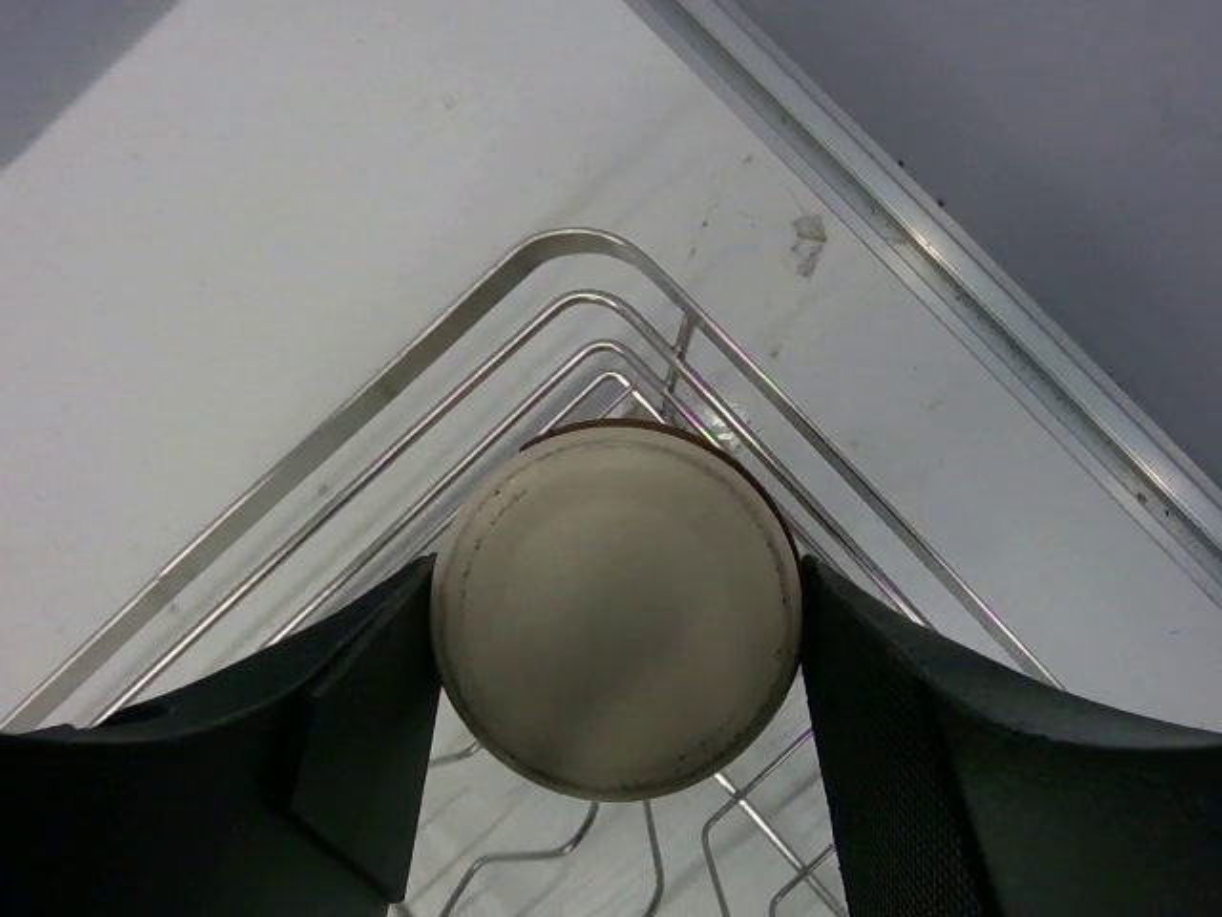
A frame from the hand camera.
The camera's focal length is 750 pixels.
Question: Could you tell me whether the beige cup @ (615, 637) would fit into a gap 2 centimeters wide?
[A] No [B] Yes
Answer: A

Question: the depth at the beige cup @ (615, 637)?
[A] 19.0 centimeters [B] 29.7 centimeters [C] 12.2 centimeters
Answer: C

